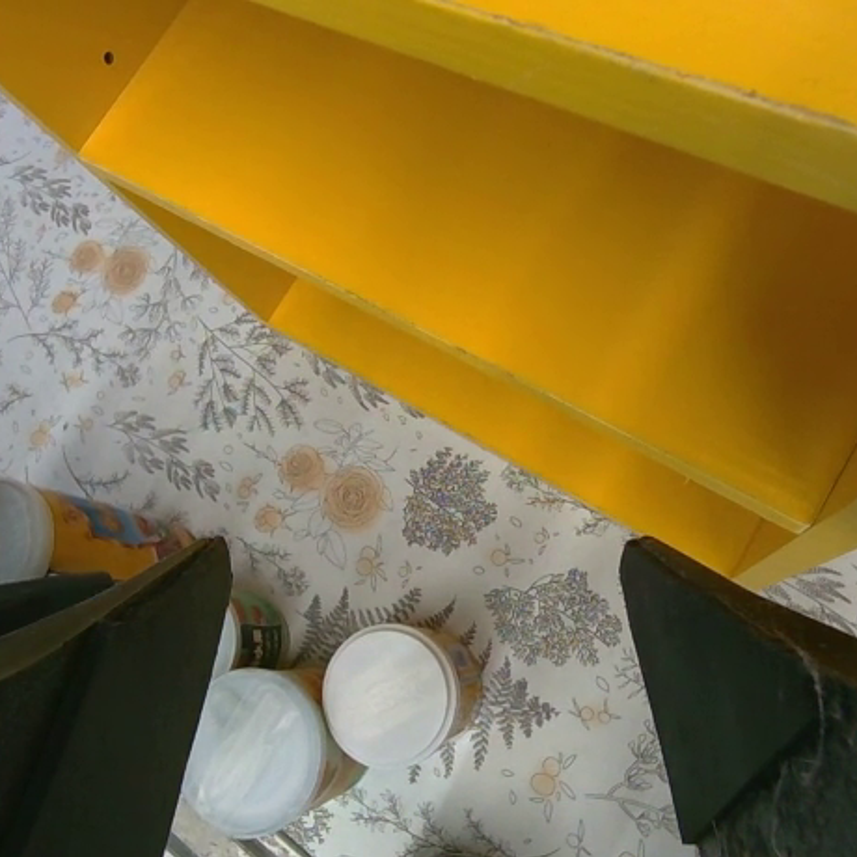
Question: To measure how far the translucent lid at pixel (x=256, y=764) is from the gripper, holding the tape's zero end at the gripper, which way would the tape run as seen from the camera, left or right?
Answer: Left.

Question: If the translucent lid were moved to the opposite side of the gripper, would it then be to the left of the gripper from the camera's view?
Answer: No.

